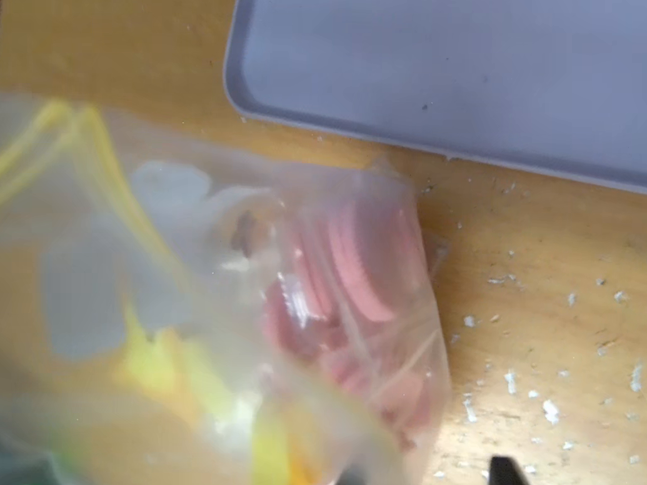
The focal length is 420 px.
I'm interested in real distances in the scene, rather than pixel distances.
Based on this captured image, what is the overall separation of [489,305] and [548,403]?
56 millimetres

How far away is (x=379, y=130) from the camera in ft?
0.863

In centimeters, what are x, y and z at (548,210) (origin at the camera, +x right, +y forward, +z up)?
(12.0, 20.3, 1.6)

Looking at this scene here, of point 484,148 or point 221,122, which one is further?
point 221,122

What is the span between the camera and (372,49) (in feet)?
0.881

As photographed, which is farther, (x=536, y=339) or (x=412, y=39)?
(x=412, y=39)

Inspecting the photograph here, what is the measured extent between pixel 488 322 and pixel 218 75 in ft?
0.884

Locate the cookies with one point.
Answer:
(370, 262)

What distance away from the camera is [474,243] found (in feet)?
0.741

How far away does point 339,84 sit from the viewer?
11.11 inches

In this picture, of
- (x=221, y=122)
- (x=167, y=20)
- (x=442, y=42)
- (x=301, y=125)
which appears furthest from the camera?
(x=167, y=20)

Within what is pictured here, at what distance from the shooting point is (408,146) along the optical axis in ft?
0.813

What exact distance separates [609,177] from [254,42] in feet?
0.852

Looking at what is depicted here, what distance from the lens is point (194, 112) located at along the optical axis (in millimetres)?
367

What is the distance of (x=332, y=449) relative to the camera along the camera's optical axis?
0.837ft

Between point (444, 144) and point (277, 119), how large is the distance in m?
0.123

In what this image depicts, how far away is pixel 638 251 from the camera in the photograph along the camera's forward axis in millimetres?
177

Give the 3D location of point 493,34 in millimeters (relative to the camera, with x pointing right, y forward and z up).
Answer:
(97, 223, 111)
